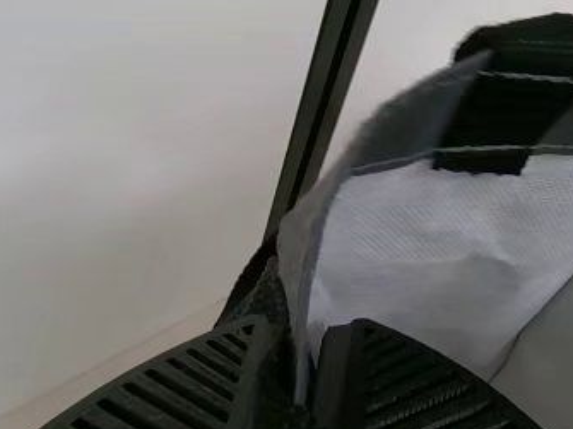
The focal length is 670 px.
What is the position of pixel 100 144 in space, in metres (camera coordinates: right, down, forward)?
(-0.083, -0.031, 0.314)

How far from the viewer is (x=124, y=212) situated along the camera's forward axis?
0.36 meters

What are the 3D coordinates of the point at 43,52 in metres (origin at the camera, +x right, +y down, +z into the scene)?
(-0.090, -0.060, 0.263)

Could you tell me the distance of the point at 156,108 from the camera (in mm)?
323

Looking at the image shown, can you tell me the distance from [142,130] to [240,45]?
6.2 cm

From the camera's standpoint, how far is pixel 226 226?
0.44 m

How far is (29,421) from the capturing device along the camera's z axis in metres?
0.42

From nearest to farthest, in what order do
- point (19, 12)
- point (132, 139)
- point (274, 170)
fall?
point (19, 12)
point (132, 139)
point (274, 170)

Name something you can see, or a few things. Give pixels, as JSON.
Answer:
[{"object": "bag", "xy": [488, 262]}]

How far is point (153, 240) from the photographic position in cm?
39.4

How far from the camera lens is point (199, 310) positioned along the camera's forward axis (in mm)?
495

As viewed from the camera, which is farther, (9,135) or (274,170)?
(274,170)

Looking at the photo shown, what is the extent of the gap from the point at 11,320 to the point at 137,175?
4.06 inches

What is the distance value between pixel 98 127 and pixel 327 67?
5.60 inches

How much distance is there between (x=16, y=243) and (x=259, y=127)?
14.2 cm

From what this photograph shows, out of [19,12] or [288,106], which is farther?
[288,106]

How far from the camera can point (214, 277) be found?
47.6cm

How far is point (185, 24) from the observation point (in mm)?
298
